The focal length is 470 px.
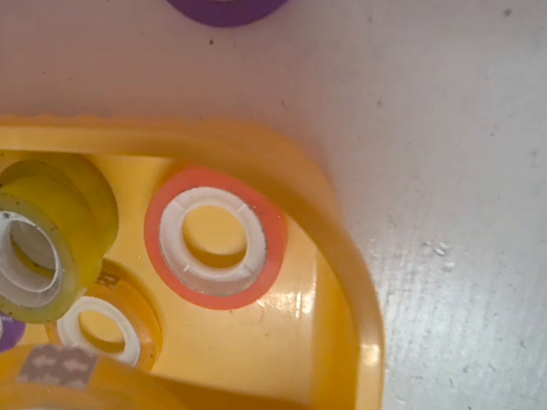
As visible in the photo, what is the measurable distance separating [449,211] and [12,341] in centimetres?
20.2

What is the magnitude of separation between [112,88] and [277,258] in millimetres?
83

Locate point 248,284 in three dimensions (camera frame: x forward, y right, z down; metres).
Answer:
(0.174, -0.011, 0.027)

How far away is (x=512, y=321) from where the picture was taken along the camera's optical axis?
17.2 cm

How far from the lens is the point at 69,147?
10.4 cm

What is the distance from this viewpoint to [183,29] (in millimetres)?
156

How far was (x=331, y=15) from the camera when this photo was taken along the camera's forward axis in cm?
14.9

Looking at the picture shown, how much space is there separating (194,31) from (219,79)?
17 millimetres

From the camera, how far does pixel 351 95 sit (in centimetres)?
15.6

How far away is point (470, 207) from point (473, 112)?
2.8 cm

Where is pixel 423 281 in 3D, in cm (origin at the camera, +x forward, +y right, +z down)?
(17.3, 4.9, 2.5)

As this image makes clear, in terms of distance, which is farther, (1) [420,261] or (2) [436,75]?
(1) [420,261]

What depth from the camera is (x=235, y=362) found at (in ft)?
0.649

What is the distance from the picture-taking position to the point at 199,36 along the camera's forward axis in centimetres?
15.6

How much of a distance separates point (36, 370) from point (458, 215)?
133 millimetres

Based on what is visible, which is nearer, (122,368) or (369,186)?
(122,368)

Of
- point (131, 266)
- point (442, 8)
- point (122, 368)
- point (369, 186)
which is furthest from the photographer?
point (131, 266)

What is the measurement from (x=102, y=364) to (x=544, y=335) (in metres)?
0.149

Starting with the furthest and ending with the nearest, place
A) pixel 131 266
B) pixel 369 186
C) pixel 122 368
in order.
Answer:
pixel 131 266 → pixel 369 186 → pixel 122 368

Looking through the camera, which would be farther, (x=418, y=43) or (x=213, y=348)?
(x=213, y=348)

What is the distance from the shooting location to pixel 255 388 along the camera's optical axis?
20.0cm

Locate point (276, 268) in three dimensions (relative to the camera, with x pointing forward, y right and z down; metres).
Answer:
(0.173, 0.000, 0.021)

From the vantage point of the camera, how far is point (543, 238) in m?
0.162
